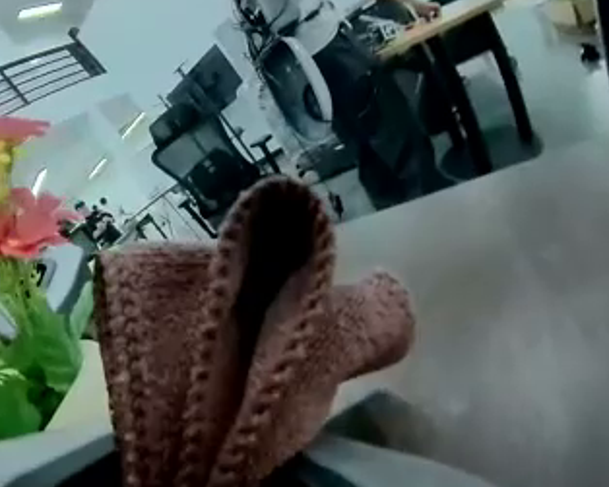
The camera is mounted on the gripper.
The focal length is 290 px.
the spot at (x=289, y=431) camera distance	0.064 metres
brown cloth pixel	(x=235, y=328)
